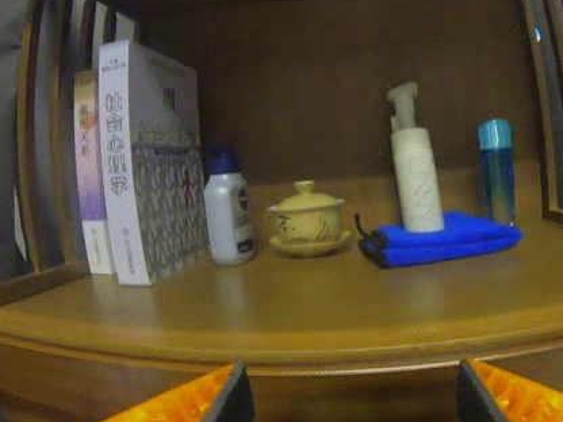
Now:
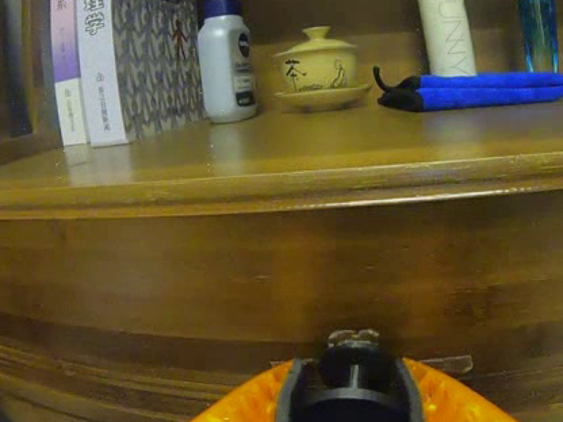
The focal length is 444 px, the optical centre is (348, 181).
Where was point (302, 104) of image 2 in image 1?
[293, 253]
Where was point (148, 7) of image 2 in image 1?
[161, 165]
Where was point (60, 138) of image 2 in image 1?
[88, 268]
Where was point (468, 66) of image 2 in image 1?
[435, 216]
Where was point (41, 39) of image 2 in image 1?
[68, 178]
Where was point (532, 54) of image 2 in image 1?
[491, 202]
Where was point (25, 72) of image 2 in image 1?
[55, 205]
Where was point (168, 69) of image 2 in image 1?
[179, 217]
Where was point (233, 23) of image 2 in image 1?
[234, 181]
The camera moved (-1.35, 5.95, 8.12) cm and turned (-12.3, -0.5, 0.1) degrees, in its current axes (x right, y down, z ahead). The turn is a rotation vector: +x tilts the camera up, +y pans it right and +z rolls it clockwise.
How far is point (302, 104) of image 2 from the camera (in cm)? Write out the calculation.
In image 1: (293, 253)
Lens distortion: too large to triangulate
Depth ≈ 37.2 cm
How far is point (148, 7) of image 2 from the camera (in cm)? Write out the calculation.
In image 1: (161, 165)
Lens distortion: too large to triangulate
Depth ≈ 31.2 cm
